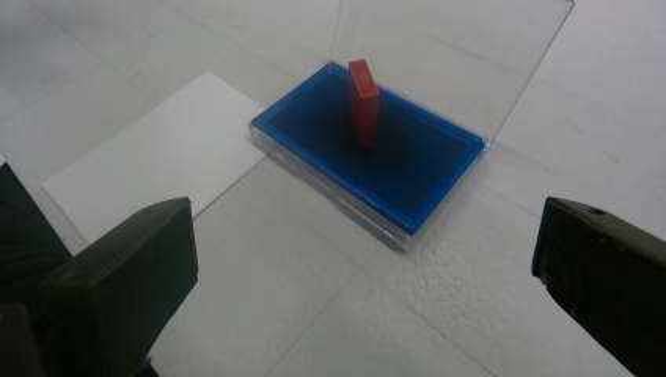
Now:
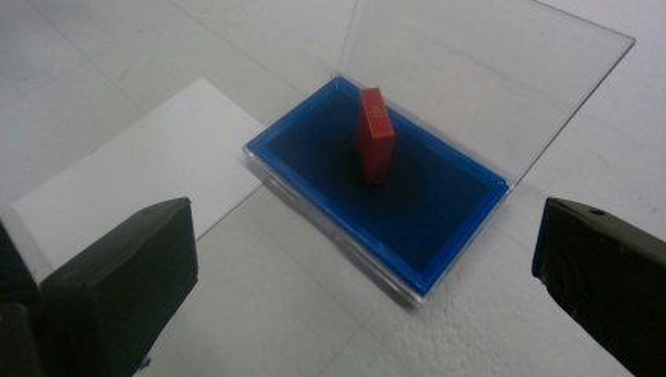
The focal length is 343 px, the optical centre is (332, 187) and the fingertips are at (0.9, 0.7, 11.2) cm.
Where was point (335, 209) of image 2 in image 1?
[333, 170]
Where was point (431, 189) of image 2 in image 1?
[416, 149]
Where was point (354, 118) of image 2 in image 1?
[345, 94]
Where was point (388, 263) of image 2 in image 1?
[382, 212]
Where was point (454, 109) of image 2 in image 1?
[435, 84]
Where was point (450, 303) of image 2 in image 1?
[438, 246]
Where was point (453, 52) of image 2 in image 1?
[430, 35]
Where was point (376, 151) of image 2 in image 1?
[365, 113]
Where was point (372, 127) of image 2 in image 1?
[360, 90]
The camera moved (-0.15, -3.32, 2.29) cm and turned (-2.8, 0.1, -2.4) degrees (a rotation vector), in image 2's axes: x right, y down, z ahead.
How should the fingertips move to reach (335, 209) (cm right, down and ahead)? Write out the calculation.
In image 1: (333, 170)
Lens distortion: small
Corrected for the turn = (333, 170) rotated by (2.8, -0.1, 2.4) degrees = (333, 153)
Parallax in y = 153 - 209 = -56 px
Pixels from centre = 153 - 187 = -34 px
Depth = (focal length · move down - pixels from centre · move ahead) / parallax = (343 · (-3.32) - (-34) · 2.29) / (-56) = (-1138.76 - (-77.86)) / (-56) = -1060.9 / (-56) = 18.9 cm
Right of the camera = (x - centre x) · depth / focal length = (335 - 332) · 18.9 / 343 = 0.2 cm
Down from the camera = (y - centre y) · depth / focal length = (209 - 187) · 18.9 / 343 = 1.2 cm
Offset = (right, down, depth) - fingertips = (0.2, 1.2, 18.9) - (0.9, 0.7, 11.2) = (-0.7, 0.5, 7.7) cm
Would the fingertips close on that exact spot? no
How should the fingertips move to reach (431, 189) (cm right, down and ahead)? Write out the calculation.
In image 1: (416, 149)
Lens distortion: small
Corrected for the turn = (416, 149) rotated by (2.8, -0.1, 2.4) degrees = (418, 136)
Parallax in y = 136 - 189 = -53 px
Pixels from centre = 136 - 187 = -51 px
Depth = (focal length · move down - pixels from centre · move ahead) / parallax = (343 · (-3.32) - (-51) · 2.29) / (-53) = (-1138.76 - (-116.79)) / (-53) = -1021.97 / (-53) = 19.3 cm
Right of the camera = (x - centre x) · depth / focal length = (431 - 332) · 19.3 / 343 = 5.6 cm
Down from the camera = (y - centre y) · depth / focal length = (189 - 187) · 19.3 / 343 = 0.1 cm
Offset = (right, down, depth) - fingertips = (5.6, 0.1, 19.3) - (0.9, 0.7, 11.2) = (4.7, -0.6, 8.1) cm
Would the fingertips close on that exact spot? no
